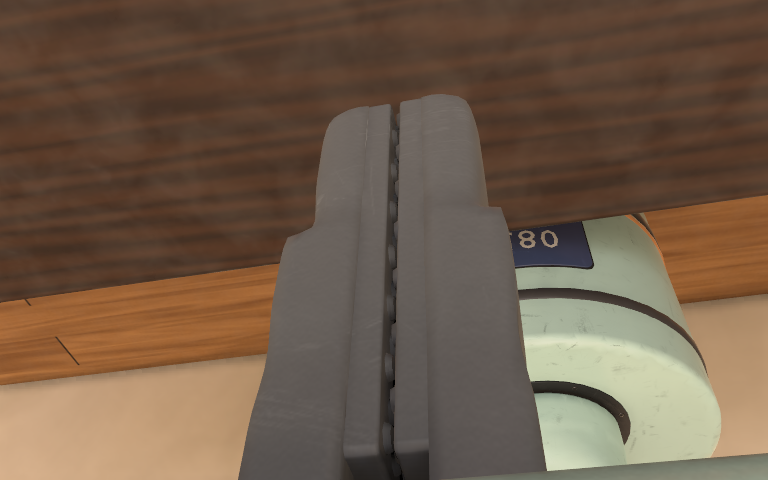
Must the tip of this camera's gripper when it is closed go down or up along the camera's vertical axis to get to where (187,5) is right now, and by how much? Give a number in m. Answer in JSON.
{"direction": "up", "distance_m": 0.128}

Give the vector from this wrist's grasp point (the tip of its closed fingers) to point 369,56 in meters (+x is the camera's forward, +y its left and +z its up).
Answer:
(0.372, 0.014, 0.099)

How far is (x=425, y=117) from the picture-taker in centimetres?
10.1

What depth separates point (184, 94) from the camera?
527 mm

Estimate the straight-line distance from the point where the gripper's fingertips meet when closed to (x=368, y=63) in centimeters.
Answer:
38.8

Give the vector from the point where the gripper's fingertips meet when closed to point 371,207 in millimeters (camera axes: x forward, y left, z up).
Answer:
(-42, 6, -28)

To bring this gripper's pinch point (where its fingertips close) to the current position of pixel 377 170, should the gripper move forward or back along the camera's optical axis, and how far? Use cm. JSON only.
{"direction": "back", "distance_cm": 3.6}

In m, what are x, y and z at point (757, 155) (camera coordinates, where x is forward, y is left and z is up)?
(0.555, -0.296, 0.067)

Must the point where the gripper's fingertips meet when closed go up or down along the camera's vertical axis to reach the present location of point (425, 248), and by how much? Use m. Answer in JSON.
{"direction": "down", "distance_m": 0.033}

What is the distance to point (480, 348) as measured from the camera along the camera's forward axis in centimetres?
6.9

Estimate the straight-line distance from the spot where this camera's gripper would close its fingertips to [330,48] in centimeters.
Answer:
38.5

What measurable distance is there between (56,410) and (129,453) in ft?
1.057

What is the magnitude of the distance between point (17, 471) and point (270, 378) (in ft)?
6.985

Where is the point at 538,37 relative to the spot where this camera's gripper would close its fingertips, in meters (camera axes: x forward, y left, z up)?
(0.360, -0.104, 0.109)

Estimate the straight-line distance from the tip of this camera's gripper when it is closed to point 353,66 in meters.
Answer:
0.390

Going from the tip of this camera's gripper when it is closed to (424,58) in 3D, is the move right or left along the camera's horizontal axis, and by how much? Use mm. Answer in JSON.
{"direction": "right", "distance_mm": 25}

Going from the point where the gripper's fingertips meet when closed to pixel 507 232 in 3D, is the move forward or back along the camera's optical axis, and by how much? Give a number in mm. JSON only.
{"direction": "back", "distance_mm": 50}

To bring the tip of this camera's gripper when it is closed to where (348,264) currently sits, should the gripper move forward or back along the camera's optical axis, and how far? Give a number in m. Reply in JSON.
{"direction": "back", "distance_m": 0.050}

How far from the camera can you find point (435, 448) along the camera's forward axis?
0.061 metres

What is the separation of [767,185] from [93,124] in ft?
1.785
